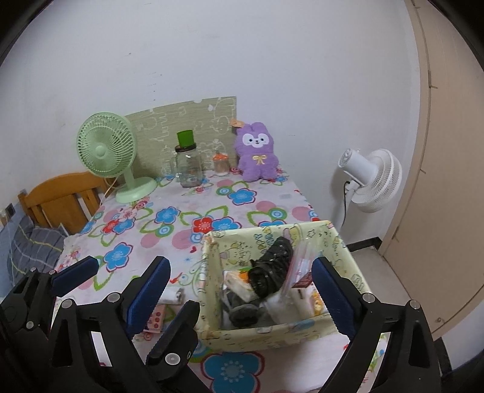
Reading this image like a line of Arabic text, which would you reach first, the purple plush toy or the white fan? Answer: the white fan
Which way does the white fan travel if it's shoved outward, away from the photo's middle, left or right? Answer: right
